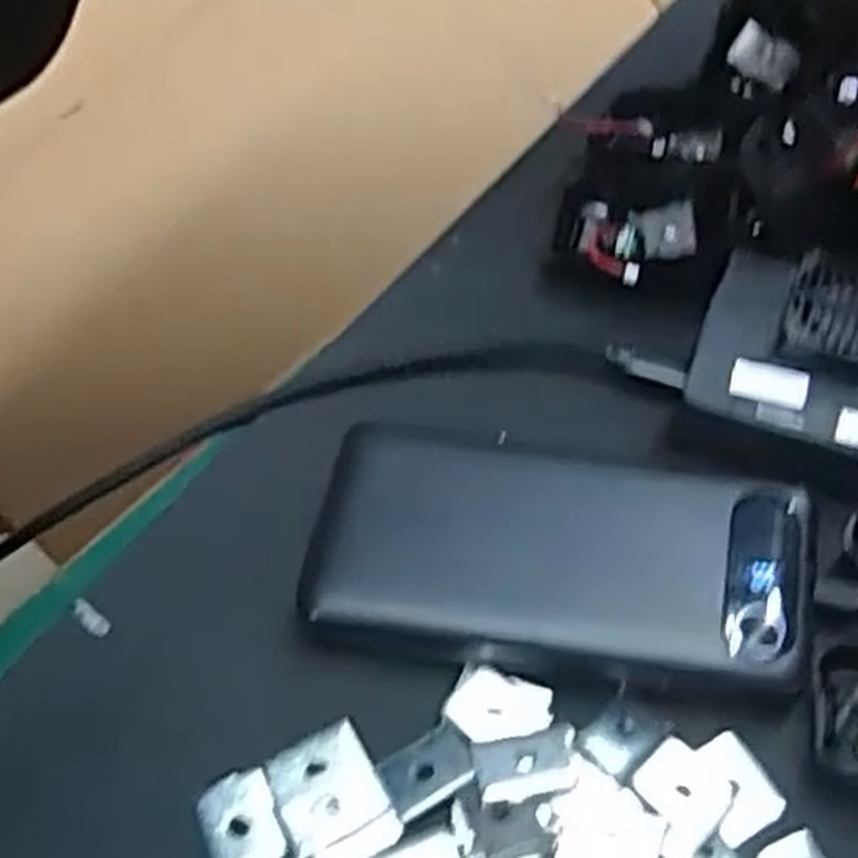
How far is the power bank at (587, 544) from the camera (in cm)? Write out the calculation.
Edges: (315, 527), (810, 602)
Physical span ≈ 15.9 cm
Span in pixels = sqrt((810 - 315)^2 + (602 - 527)^2) = 501 px
Focal length ≈ 1110 px
Distance from the camera = focal length * physical span / span in pixels = 1110 * 15.9 / 501 = 35.2 cm
